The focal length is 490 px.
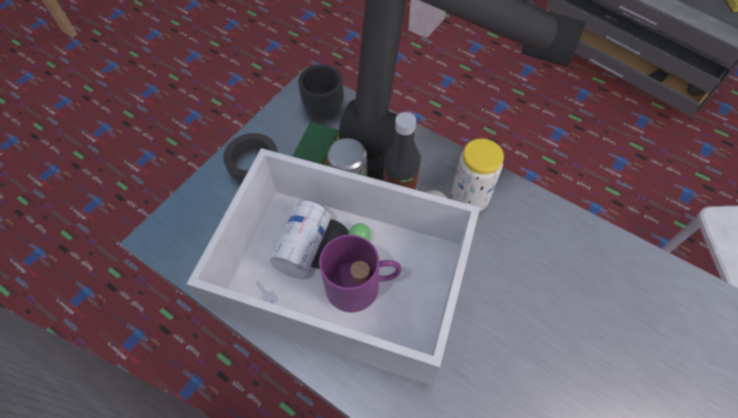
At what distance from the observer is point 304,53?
2.487 metres

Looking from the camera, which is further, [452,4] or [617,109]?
[617,109]

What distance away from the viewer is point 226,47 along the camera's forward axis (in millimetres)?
2514

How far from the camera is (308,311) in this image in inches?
32.22

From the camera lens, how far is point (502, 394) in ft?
2.469

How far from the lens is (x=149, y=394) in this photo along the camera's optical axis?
106.2 cm

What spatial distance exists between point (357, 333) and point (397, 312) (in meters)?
0.150

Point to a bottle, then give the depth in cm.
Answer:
(403, 154), 77.3 cm

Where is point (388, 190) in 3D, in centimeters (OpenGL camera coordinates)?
(3.2, 3.1, -80.4)

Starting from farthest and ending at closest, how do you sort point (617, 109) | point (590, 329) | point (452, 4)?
point (617, 109)
point (590, 329)
point (452, 4)

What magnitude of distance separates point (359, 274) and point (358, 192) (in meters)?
0.140

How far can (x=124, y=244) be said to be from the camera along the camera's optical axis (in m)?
0.888

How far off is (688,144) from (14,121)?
3051mm

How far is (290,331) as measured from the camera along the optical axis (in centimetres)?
76.0

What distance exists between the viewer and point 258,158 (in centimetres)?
83.3

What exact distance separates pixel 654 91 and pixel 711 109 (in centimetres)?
34.0

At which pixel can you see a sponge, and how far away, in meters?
(316, 144), 0.964 meters

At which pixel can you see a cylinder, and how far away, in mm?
[359, 272], 824 mm

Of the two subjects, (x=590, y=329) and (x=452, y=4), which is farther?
(x=590, y=329)

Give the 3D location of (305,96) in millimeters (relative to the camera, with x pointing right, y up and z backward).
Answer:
(-130, 232, -1013)
